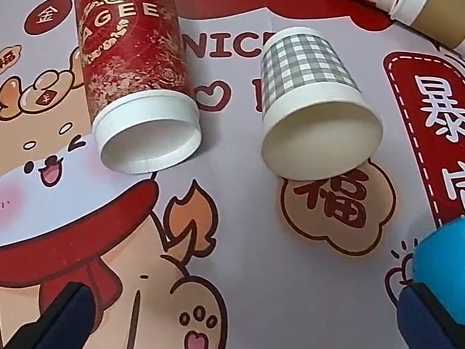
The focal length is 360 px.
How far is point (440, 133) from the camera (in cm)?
25.6
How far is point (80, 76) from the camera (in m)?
0.268
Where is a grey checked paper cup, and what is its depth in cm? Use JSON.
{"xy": [320, 127], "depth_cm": 20.0}
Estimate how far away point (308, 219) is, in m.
0.221
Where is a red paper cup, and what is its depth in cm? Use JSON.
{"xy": [138, 87], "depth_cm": 18.0}
